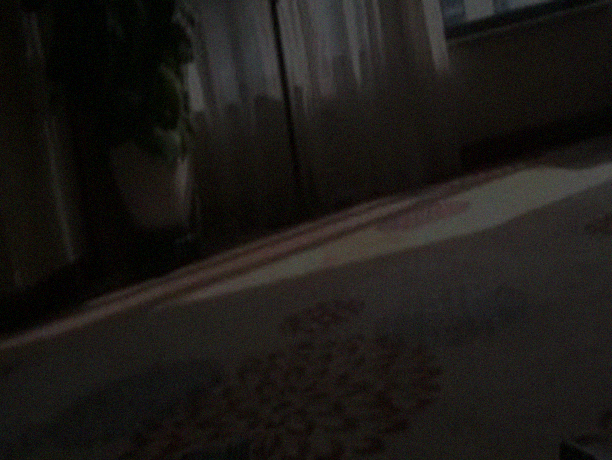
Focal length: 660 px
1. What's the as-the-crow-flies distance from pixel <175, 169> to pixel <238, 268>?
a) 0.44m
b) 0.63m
a
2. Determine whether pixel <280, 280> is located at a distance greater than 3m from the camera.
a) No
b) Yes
a
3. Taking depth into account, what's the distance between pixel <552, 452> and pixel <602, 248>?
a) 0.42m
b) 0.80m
b
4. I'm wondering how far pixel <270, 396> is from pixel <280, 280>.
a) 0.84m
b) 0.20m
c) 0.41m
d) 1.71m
a
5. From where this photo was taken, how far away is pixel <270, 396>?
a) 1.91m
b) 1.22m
b
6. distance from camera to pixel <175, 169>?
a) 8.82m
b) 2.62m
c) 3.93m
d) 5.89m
b
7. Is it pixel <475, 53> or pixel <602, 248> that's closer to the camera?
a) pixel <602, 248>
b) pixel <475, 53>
a
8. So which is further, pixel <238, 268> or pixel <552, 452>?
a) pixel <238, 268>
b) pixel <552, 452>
a
